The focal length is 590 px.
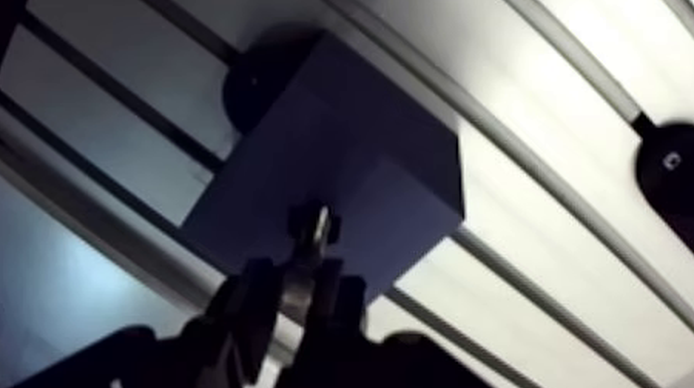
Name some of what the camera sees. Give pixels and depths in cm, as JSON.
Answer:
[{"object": "bolt", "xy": [312, 234], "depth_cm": 19.4}]

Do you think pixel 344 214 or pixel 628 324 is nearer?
pixel 344 214

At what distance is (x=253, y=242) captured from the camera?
212 millimetres

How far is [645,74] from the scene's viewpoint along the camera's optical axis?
0.230 m

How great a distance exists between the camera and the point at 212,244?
8.43 inches

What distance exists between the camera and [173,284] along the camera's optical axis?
321 millimetres

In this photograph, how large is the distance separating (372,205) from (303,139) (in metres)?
0.033

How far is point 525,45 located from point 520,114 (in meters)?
0.032

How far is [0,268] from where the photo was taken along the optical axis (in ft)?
1.057

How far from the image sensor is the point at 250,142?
0.193 metres

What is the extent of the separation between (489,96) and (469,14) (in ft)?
0.122

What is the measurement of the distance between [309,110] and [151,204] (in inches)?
5.77

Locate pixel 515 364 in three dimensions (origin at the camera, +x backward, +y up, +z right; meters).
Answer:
(-0.320, -0.098, 0.096)

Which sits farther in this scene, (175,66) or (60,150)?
(60,150)

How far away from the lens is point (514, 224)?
276mm

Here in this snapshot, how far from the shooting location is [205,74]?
0.852ft

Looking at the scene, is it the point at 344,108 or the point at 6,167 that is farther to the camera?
the point at 6,167

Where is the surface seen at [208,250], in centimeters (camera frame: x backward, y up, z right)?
(-21.5, -2.0, -5.1)
